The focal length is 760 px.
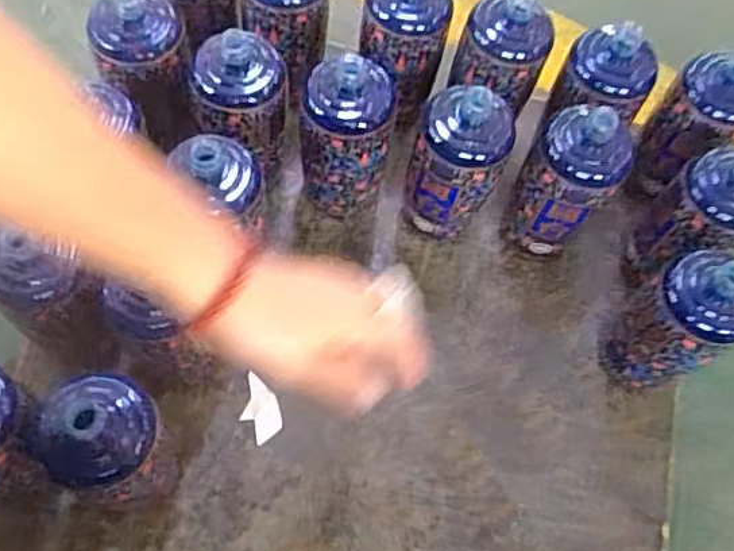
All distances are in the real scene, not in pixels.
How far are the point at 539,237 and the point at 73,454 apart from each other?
45.6 centimetres

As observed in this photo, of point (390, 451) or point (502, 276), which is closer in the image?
point (390, 451)

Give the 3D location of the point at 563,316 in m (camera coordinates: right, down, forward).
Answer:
(0.195, 0.041, 0.755)

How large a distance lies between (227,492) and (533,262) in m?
0.376

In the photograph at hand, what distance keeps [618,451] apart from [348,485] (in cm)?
25.5

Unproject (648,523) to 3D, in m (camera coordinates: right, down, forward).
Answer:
(0.254, 0.224, 0.683)

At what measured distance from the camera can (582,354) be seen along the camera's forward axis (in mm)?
741

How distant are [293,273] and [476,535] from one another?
0.350 metres

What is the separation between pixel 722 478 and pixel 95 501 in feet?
2.068

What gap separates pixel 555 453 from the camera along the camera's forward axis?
0.694 meters

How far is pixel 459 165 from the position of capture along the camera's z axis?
0.645m

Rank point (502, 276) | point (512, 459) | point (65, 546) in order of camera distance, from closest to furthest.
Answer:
point (65, 546), point (512, 459), point (502, 276)

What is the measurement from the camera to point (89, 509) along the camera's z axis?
0.625m

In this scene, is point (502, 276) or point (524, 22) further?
point (502, 276)

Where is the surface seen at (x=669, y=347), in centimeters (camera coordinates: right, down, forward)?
(24.9, 5.9, 62.3)

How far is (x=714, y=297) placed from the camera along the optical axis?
0.594 meters

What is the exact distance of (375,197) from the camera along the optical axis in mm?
770

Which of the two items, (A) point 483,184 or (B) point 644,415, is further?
(B) point 644,415

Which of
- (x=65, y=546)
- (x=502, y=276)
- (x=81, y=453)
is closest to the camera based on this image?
(x=81, y=453)

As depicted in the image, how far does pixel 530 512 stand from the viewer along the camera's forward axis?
0.670m

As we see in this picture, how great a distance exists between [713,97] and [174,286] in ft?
1.803

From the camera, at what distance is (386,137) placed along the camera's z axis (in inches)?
26.21

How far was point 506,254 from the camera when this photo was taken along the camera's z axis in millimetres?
780
